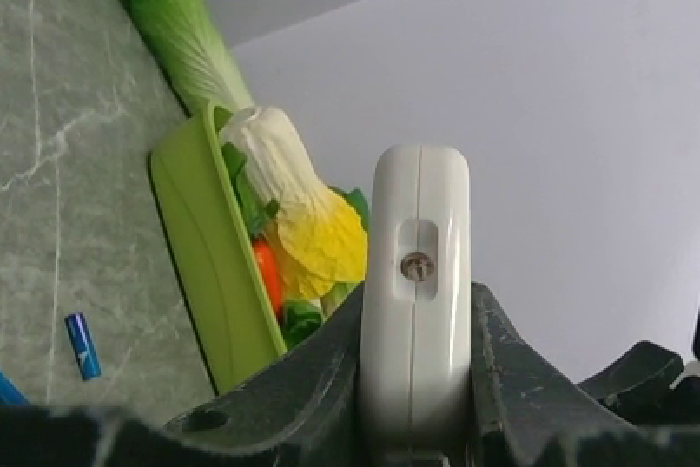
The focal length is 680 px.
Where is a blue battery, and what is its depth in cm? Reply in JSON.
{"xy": [77, 323], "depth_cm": 43.7}
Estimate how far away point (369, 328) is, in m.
0.102
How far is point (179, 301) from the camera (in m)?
0.619
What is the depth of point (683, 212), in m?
0.898
